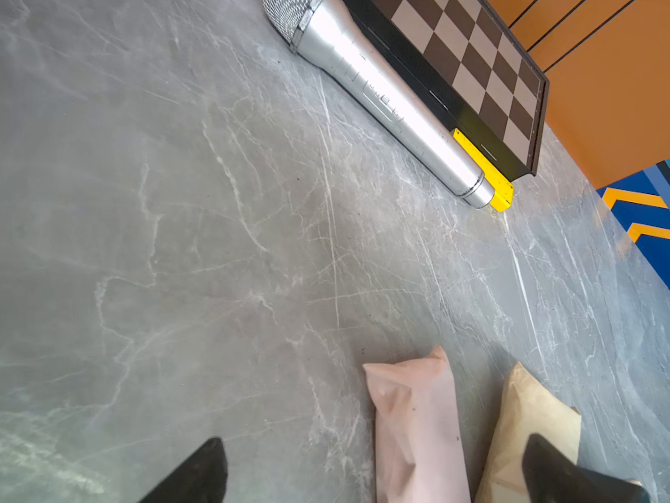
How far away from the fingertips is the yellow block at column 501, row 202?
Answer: 291 millimeters
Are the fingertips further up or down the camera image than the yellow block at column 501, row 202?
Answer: down
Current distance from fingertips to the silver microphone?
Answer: 244 millimeters
